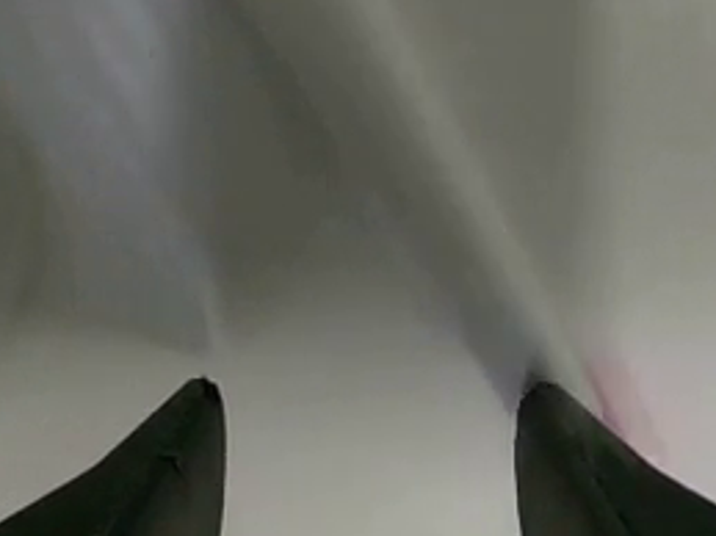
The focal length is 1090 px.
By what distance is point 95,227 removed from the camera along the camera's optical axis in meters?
0.14

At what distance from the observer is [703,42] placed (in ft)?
0.40

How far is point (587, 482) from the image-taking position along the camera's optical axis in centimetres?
10.5

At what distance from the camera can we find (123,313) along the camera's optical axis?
15.1 centimetres

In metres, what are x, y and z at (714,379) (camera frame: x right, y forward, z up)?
(0.052, 0.157, -0.016)

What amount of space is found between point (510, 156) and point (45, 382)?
0.249 feet

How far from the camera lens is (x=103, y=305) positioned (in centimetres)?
15.0

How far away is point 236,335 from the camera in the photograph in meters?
0.15

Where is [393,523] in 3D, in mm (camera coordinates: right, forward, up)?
(6, 180, -42)

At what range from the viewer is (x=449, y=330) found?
0.15 meters

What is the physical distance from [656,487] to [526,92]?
0.05 m

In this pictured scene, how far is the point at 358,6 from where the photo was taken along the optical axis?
12.0 cm

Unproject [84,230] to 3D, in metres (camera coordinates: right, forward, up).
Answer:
(-0.035, 0.141, 0.005)

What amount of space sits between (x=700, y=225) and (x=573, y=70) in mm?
29

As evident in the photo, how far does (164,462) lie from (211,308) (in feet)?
0.13

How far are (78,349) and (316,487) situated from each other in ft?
0.15

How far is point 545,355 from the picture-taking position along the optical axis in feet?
0.51

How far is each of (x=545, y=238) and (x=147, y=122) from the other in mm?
52
